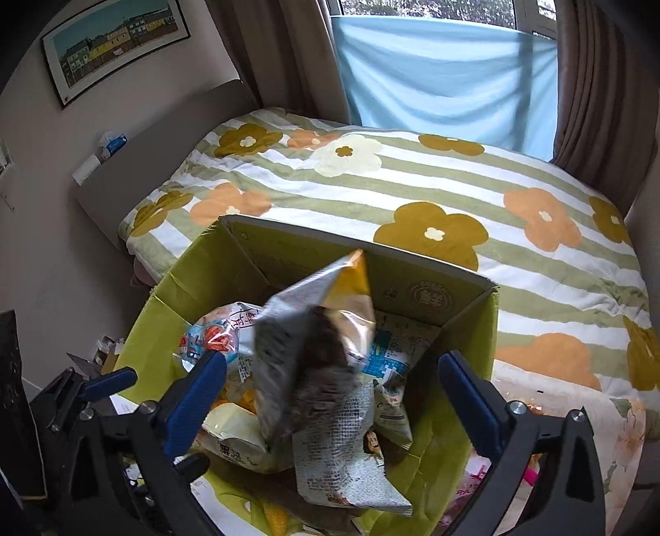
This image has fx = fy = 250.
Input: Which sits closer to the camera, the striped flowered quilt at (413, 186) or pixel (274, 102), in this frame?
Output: striped flowered quilt at (413, 186)
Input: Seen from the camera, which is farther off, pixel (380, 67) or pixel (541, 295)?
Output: pixel (380, 67)
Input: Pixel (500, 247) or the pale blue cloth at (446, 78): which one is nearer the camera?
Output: pixel (500, 247)
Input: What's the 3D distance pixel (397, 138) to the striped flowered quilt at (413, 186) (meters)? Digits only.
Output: 0.314
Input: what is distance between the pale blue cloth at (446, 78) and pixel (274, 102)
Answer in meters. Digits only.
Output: 0.909
